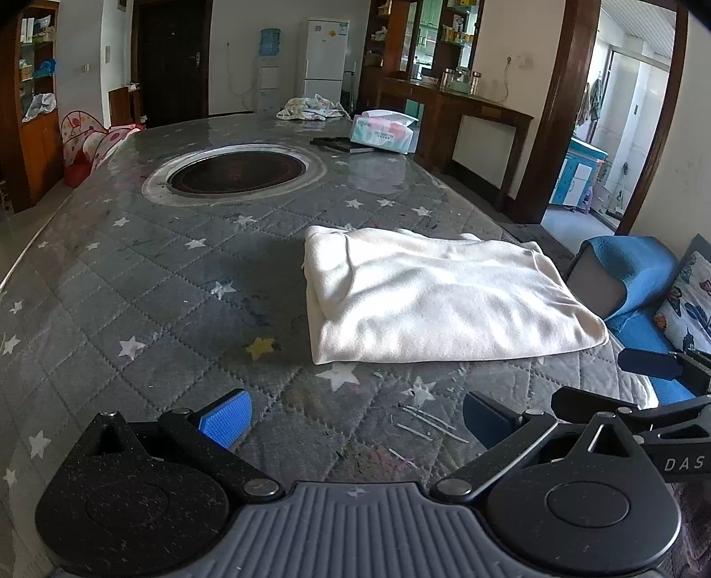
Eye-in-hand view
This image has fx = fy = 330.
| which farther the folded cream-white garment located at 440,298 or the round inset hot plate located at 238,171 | round inset hot plate |
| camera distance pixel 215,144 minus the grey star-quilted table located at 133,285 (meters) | 0.357 |
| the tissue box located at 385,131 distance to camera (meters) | 0.602 |
